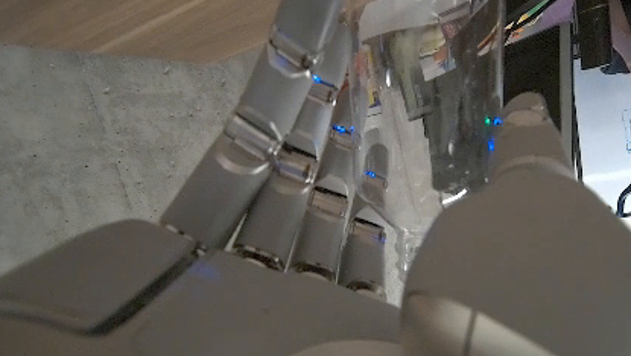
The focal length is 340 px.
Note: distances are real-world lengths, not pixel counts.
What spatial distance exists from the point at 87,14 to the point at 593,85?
1.893 m

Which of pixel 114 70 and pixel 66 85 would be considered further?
pixel 114 70

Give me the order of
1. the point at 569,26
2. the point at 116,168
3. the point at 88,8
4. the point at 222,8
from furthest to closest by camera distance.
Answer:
1. the point at 569,26
2. the point at 116,168
3. the point at 222,8
4. the point at 88,8

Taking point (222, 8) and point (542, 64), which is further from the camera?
point (542, 64)

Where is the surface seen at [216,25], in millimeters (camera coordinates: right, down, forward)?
(-104, -156, 408)

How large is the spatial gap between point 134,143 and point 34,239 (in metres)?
0.137

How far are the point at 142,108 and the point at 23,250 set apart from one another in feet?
0.618

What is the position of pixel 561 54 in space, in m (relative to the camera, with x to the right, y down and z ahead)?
(0.436, -0.204, 0.538)

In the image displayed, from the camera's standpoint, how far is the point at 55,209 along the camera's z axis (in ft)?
1.213

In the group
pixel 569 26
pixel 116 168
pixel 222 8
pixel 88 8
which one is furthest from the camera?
pixel 569 26

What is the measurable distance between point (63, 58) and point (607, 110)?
76.67 inches

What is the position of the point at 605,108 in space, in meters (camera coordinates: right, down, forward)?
(1.396, -0.313, 1.415)

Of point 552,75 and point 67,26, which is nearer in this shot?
point 67,26

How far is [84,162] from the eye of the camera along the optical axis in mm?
400

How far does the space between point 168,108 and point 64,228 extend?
0.186m

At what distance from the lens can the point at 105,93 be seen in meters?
0.431

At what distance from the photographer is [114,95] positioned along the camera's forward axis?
44.1cm

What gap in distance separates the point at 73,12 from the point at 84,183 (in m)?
0.154

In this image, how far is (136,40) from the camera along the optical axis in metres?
0.408

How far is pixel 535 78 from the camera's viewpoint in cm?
59.0

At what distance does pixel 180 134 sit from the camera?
0.504m

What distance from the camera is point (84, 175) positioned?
0.397 meters

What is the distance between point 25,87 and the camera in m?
0.371
